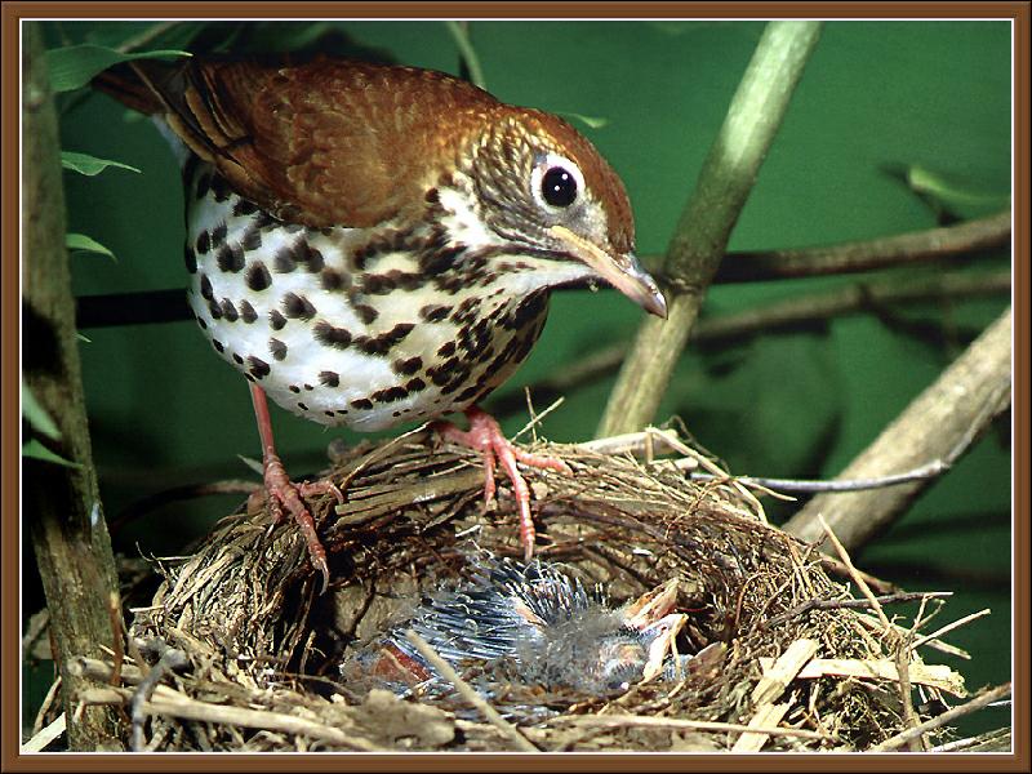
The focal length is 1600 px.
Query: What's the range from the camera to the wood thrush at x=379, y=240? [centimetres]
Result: Depth: 31.1 cm.
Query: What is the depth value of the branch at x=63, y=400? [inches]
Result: Close to 11.4 in.
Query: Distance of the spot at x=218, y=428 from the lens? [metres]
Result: Around 0.365 m.
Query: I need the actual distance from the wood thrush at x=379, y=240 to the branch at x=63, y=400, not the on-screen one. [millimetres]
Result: They're about 67 mm apart.
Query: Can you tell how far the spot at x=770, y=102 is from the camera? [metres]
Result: I'd estimate 0.344 m.
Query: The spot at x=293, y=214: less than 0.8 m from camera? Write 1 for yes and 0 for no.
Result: 1
